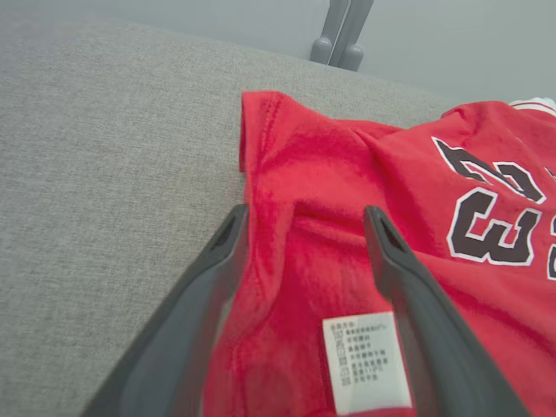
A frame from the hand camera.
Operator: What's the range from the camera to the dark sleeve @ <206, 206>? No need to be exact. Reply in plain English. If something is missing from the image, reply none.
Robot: none
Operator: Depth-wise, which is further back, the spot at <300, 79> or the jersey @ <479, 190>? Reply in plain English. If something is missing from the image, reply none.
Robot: Seen from the camera, of the spot at <300, 79> and the jersey @ <479, 190> the further one is the spot at <300, 79>.
